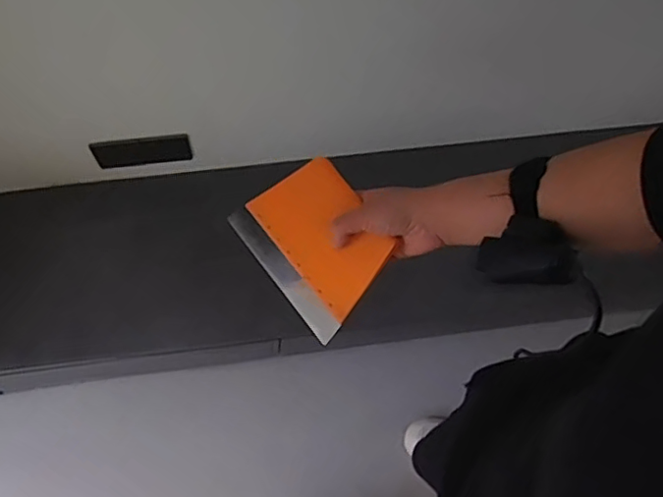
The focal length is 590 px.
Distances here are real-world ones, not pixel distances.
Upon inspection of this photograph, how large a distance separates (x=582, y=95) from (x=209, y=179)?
70.0 cm

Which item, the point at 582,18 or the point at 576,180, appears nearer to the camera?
the point at 576,180

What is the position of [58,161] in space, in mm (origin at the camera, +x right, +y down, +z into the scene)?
(-523, -167, 1102)

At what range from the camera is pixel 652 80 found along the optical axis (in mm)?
975

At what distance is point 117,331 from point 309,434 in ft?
1.792

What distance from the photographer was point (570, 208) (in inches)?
17.40

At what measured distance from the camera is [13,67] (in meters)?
0.961

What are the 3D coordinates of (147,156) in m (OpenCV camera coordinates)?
(-0.341, -0.171, 1.080)

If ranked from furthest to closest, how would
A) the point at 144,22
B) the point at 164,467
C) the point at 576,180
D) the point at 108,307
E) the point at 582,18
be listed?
the point at 164,467
the point at 108,307
the point at 144,22
the point at 582,18
the point at 576,180

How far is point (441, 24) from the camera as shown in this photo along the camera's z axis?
94.3cm

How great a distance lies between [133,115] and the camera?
110.1 centimetres

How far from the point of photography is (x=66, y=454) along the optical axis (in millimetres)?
1278

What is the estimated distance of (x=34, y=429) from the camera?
126.2 cm

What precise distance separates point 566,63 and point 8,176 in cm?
99.6

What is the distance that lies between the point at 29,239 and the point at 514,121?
952 mm

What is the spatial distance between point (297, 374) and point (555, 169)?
1.087 metres

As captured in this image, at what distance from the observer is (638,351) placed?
437 mm

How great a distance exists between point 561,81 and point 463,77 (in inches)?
6.24

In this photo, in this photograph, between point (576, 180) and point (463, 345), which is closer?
point (576, 180)

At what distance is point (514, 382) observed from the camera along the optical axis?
1.543 feet

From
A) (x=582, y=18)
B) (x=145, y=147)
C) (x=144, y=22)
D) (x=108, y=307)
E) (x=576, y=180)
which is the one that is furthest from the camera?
(x=108, y=307)

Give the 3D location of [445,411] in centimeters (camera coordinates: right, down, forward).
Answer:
(27.0, 38.8, 143.8)

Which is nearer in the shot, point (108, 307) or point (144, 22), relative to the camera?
point (144, 22)
